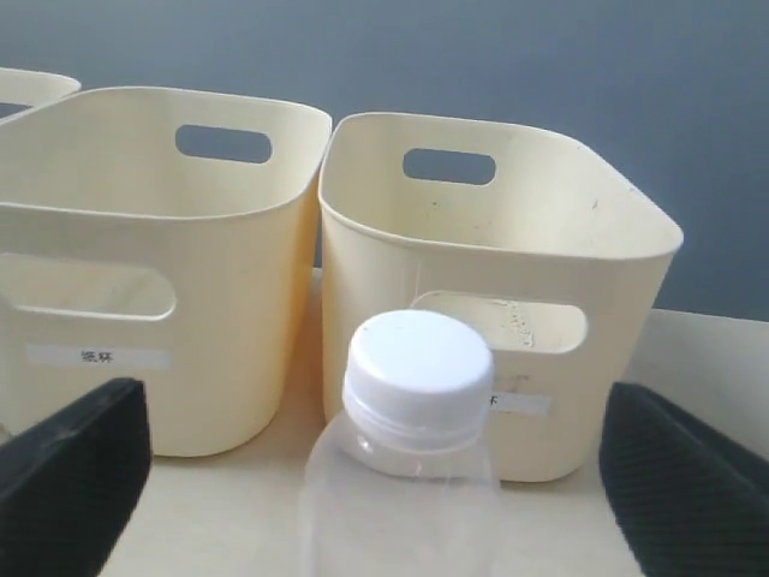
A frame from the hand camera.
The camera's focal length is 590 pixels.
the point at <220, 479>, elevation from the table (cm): 0
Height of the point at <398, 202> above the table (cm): 7
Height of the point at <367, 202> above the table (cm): 7
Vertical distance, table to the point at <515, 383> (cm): 7
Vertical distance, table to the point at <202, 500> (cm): 0
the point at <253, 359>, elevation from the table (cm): 6
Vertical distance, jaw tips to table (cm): 16
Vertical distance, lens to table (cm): 24
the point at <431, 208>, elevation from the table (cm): 7
